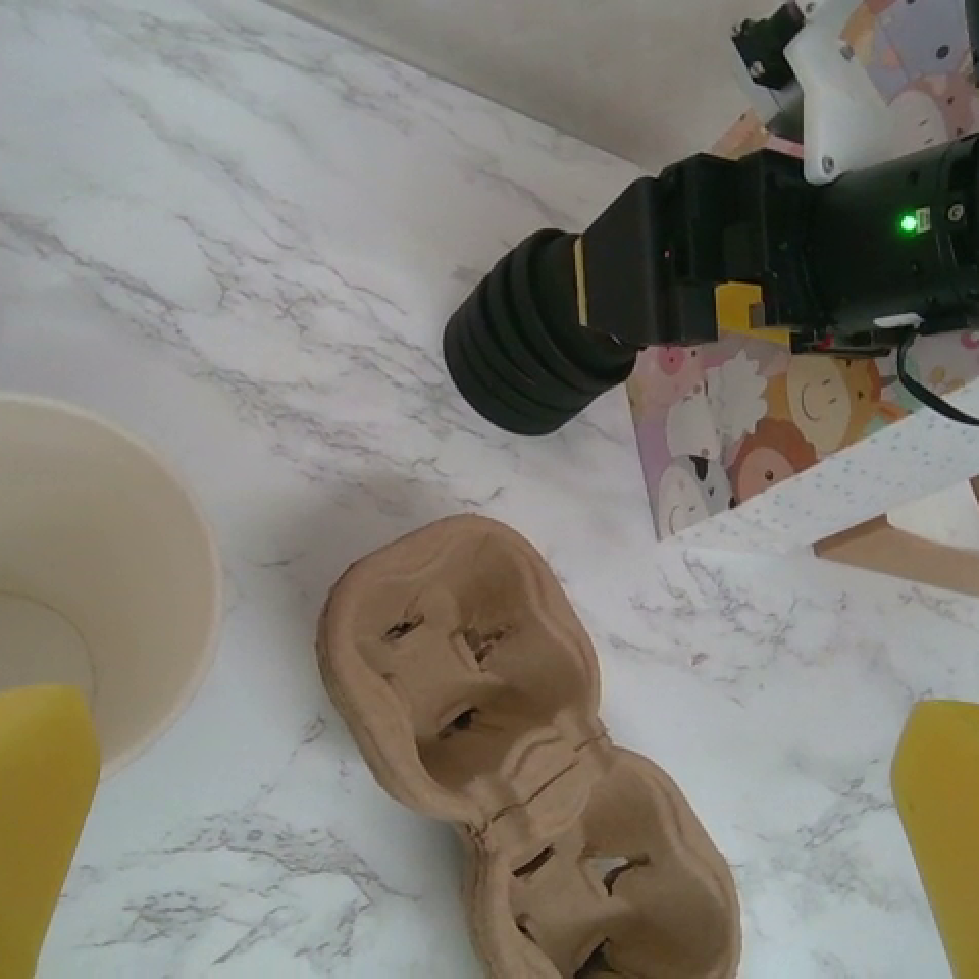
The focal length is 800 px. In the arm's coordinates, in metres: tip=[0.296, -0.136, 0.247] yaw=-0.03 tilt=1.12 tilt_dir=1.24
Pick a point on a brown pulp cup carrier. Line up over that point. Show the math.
Brown pulp cup carrier: at (457, 657)
Where the gripper would land: (136, 859)
Offset right in the image: about 0.110 m
Offset up in the image: about 0.085 m
Image right, in the arm's axes = (cos(yaw), sin(yaw)) = (cos(-0.03), sin(-0.03)) = (1.000, -0.030)
Image up, in the arm's axes = (-sin(yaw), cos(yaw)) = (0.030, 1.000)
Move = offset right * image right + offset up * image up = 0.110 * (1.000, -0.030) + 0.085 * (0.030, 1.000) = (0.113, 0.082) m
New position = tip + move = (0.296, -0.136) + (0.113, 0.082) = (0.409, -0.054) m
Length of the move = sqrt(0.113^2 + 0.082^2) = 0.140 m
Lined up before moving (within 0.02 m)? 0.140 >= 0.02, so no
